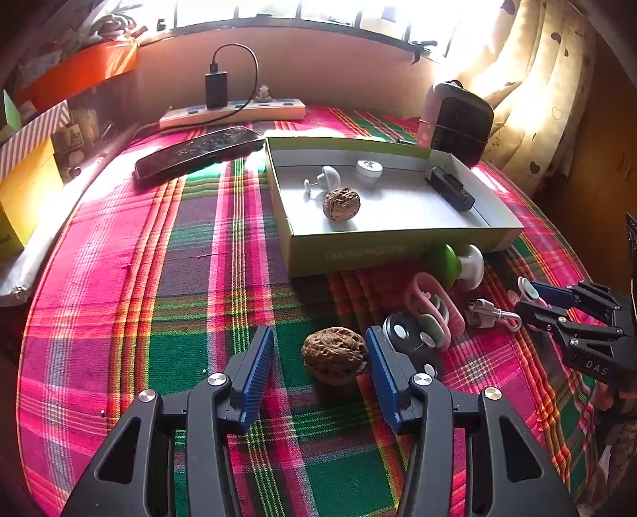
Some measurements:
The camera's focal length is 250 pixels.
[INFO] point column 151, row 165 vs point column 308, row 469 closest: point column 308, row 469
[INFO] nearer of point column 241, row 88 and point column 239, row 465: point column 239, row 465
[INFO] point column 191, row 393 distance to camera: 6.7 centimetres
[INFO] point column 287, row 123 to point column 260, row 449 depth separation: 25.2 centimetres
[INFO] estimated 3D distance, point column 287, row 123 to point column 308, row 469: 41.7 centimetres
